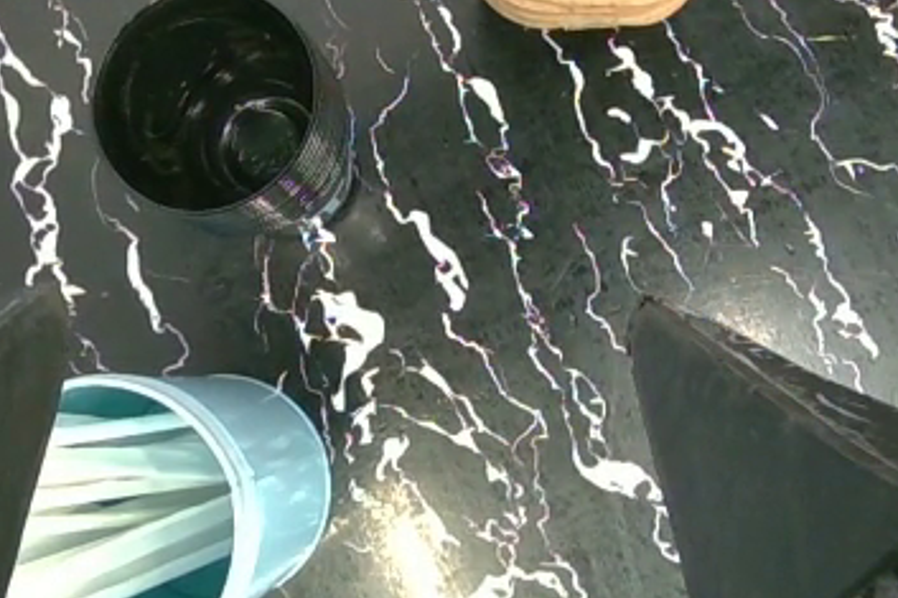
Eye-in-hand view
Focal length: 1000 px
Sorting the image centre and the black cup by x ascending, which comes first, the object or the centre?
The object.

Suppose the gripper grabbed at its current spot and missed the black cup; from the camera's view, was the miss to the left or right of the black cup?
Right.

